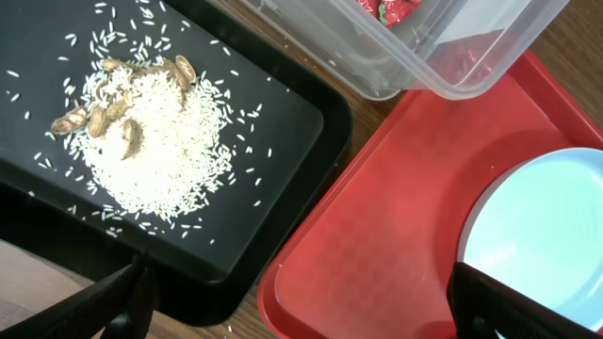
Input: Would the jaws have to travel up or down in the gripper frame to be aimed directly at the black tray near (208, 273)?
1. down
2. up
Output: 1. down
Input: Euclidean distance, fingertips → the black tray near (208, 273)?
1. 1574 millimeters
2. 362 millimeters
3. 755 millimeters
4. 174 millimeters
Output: 4. 174 millimeters
